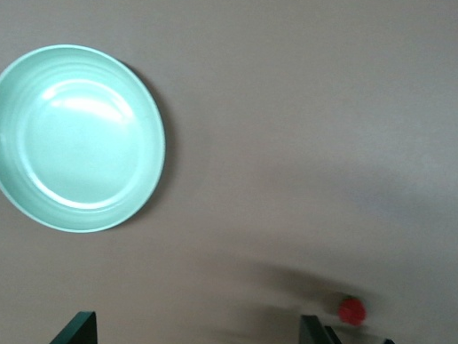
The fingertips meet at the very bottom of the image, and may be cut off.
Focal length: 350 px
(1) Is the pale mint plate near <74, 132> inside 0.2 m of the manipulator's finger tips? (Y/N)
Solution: N
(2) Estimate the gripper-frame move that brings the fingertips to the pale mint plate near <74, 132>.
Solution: 0.153 m left, then 0.122 m up, then 0.230 m forward
